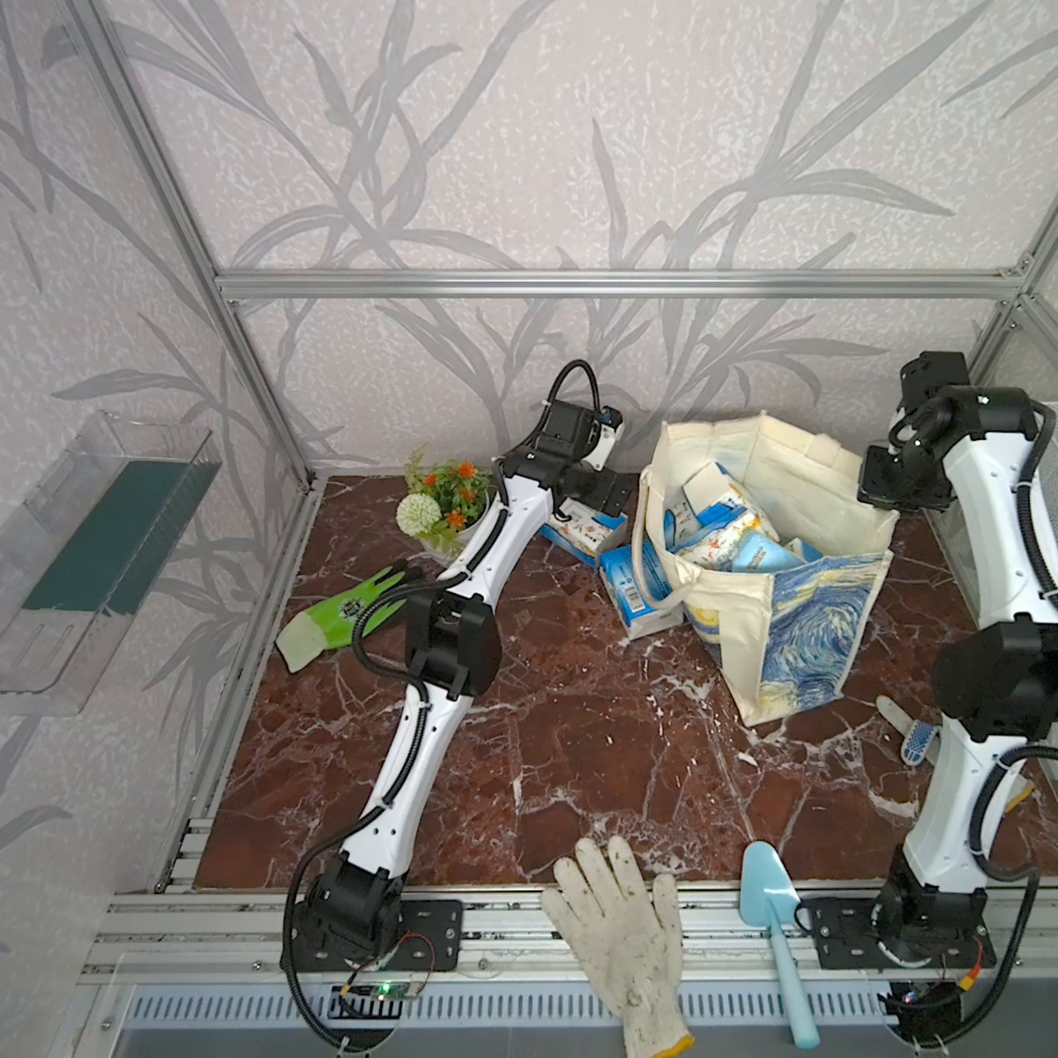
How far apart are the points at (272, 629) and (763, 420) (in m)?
0.82
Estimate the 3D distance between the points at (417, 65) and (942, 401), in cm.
70.7
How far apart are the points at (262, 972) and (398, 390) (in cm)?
84.5
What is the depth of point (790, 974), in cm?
71.1
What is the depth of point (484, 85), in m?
0.79
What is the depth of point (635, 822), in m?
0.84
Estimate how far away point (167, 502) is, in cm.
69.6
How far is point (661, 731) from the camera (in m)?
0.91
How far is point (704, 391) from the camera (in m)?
1.15
